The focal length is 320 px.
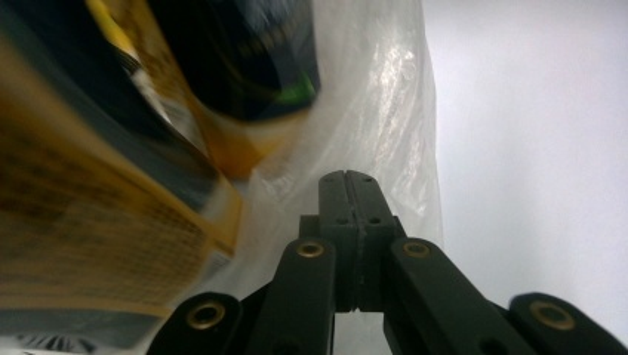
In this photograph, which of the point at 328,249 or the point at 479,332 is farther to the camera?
the point at 328,249

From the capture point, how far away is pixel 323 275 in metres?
0.06

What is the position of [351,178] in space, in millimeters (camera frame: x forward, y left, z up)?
(115, -13, 0)

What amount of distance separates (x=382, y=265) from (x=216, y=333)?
4.2cm

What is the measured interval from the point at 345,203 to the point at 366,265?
18 millimetres

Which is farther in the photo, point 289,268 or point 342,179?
point 342,179

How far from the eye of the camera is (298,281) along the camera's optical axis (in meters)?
0.06

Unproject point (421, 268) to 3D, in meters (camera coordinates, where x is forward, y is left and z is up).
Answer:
(0.066, -0.022, -0.019)

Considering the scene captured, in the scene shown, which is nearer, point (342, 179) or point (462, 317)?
point (462, 317)

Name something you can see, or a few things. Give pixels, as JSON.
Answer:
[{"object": "bottle label", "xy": [95, 222]}, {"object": "bag film", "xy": [385, 111]}]

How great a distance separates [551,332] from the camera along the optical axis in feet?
0.17

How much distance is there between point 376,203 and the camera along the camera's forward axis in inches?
3.58

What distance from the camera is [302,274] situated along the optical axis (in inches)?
2.56

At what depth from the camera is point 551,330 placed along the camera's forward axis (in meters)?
0.05

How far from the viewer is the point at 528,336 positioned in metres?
0.05

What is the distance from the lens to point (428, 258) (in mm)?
69
